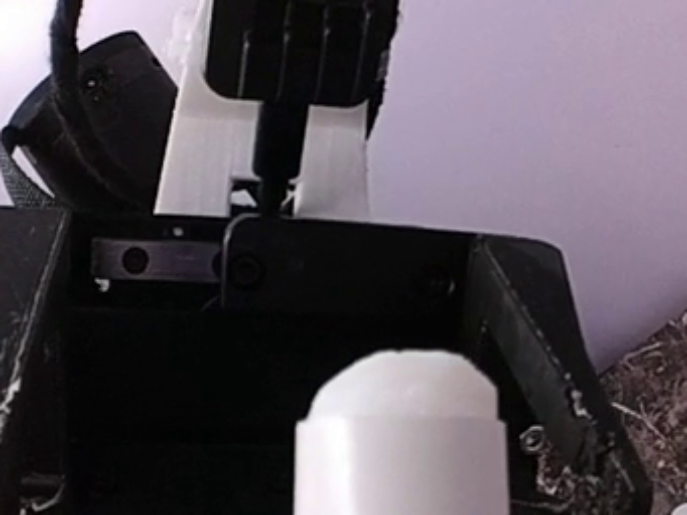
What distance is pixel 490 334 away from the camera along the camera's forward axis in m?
0.133

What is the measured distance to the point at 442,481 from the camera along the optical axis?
0.194 feet

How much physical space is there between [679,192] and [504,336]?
27.11 inches

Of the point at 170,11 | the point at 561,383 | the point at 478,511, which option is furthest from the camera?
the point at 170,11

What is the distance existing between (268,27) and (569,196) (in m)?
0.626

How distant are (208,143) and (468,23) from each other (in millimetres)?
576

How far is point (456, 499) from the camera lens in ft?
0.192

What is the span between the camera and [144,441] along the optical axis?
141 millimetres

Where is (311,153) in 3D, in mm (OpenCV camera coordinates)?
(-7, -23, 154)

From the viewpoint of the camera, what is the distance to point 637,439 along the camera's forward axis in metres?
0.567

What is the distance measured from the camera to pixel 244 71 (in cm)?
13.8

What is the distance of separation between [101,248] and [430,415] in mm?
104

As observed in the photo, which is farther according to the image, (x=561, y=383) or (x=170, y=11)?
(x=170, y=11)

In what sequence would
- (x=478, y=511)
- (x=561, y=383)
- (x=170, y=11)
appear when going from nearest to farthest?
(x=478, y=511)
(x=561, y=383)
(x=170, y=11)

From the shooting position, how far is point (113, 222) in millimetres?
148

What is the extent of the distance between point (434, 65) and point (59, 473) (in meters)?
0.621

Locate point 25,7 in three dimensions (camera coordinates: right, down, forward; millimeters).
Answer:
(-335, -266, 645)

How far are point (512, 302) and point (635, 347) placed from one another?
0.647 metres

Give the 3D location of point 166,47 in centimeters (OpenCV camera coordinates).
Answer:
(-18.0, -21.2, 66.2)

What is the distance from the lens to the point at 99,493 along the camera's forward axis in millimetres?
138

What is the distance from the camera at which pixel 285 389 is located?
0.151 meters

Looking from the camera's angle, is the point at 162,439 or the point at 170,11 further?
the point at 170,11
